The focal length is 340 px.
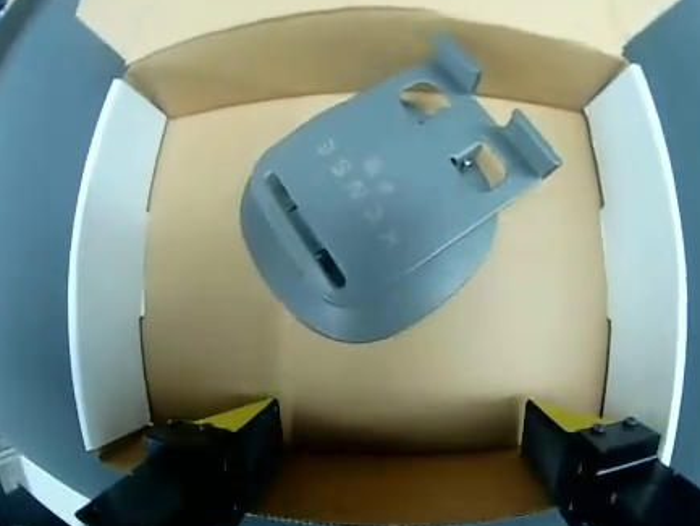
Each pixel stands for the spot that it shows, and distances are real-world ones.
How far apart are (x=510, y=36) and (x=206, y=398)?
0.629 feet

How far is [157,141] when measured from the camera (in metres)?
0.153

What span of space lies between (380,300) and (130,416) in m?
0.134

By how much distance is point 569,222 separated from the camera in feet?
0.403

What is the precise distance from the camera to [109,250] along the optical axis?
0.416 feet

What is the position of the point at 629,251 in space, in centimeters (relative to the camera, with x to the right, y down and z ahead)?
(11.0, -0.7, 10.2)

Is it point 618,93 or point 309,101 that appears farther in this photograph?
point 309,101

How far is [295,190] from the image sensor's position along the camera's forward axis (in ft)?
0.403

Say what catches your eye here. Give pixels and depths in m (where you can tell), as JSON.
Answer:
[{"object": "white-walled cardboard box", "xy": [97, 261]}, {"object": "grey metal phone stand", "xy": [379, 220], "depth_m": 0.117}]

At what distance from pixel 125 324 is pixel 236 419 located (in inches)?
3.45

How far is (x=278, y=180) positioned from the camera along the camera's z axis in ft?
0.415

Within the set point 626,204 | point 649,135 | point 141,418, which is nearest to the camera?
point 649,135

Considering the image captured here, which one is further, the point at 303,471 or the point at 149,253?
the point at 149,253

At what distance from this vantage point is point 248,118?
149 mm

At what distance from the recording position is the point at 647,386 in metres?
0.084

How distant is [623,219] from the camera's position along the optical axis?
10.6cm

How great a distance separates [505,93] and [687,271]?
106mm

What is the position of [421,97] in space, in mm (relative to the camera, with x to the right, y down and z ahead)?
(28, -72, 133)
